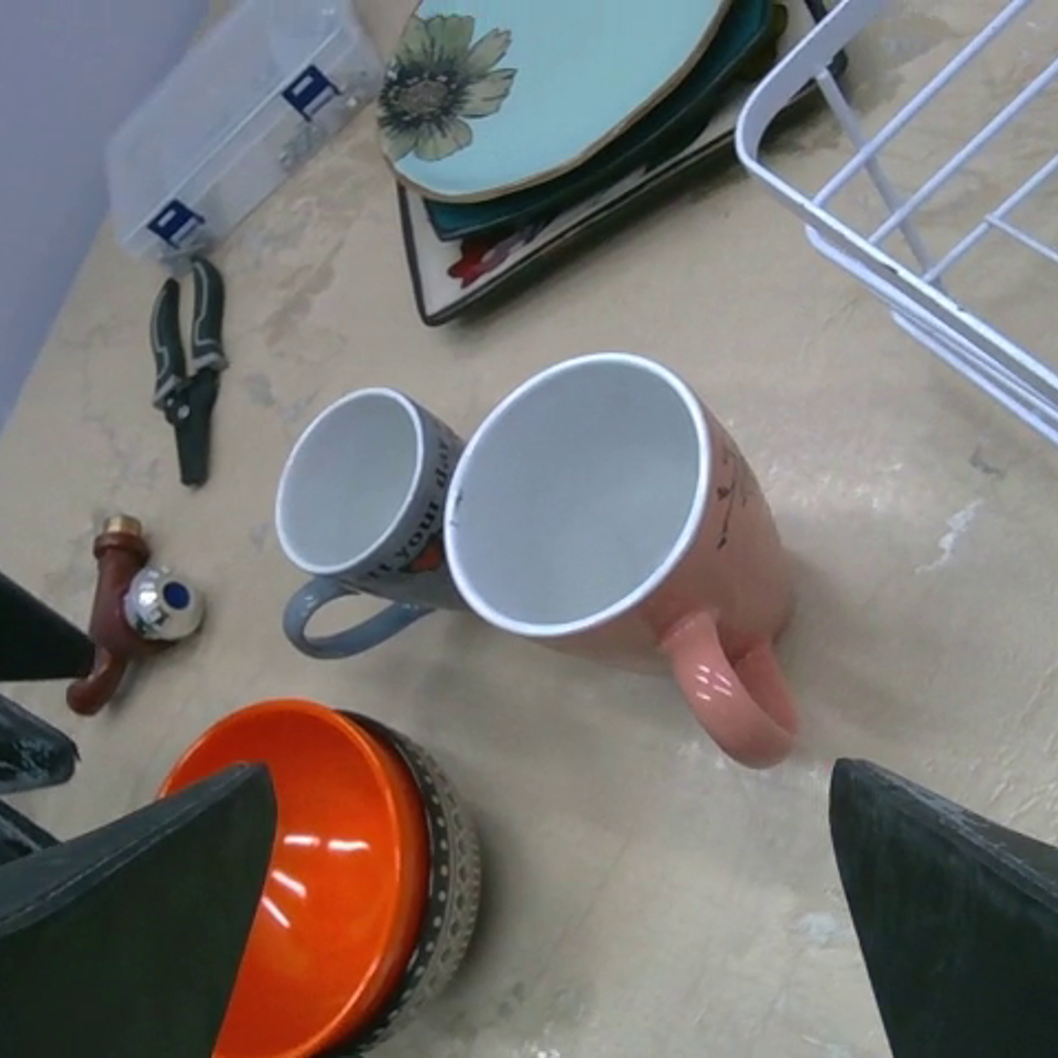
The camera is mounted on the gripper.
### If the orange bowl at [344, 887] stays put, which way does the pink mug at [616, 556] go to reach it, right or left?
left

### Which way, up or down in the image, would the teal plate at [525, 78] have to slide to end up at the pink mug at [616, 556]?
down

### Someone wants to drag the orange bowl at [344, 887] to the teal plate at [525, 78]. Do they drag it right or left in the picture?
right

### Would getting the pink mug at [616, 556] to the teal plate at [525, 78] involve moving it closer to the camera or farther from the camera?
farther

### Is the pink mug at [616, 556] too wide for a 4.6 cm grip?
yes

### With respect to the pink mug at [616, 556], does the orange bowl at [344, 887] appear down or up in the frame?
down

